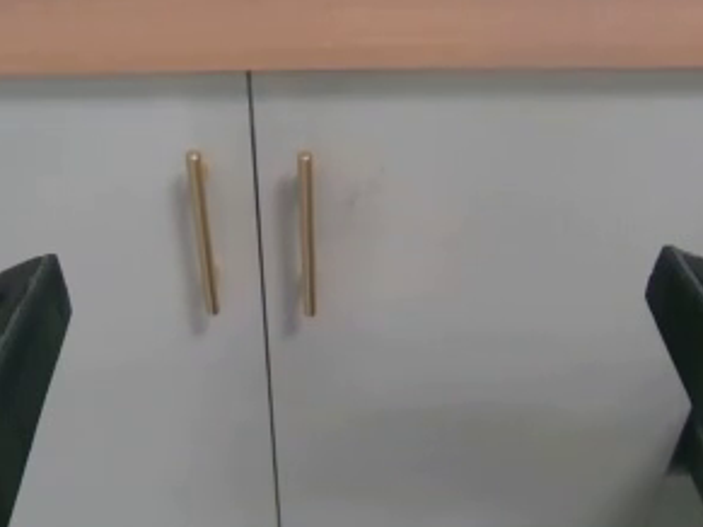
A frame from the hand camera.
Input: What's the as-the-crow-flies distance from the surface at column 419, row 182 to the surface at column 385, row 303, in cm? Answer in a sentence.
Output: The surface at column 419, row 182 and the surface at column 385, row 303 sit about 11.2cm from each other.
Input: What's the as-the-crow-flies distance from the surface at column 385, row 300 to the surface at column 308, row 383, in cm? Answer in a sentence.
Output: The surface at column 385, row 300 and the surface at column 308, row 383 sit about 11.2cm from each other.
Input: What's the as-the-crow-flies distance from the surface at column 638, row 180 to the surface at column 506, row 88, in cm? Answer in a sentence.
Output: The surface at column 638, row 180 and the surface at column 506, row 88 sit about 12.4cm from each other.
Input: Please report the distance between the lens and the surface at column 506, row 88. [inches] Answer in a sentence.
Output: The surface at column 506, row 88 is at a depth of 20.7in.
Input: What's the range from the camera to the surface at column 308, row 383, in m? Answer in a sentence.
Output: Along the camera's viewing axis, the surface at column 308, row 383 is 0.686m out.
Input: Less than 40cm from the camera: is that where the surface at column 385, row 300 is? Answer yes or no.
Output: no
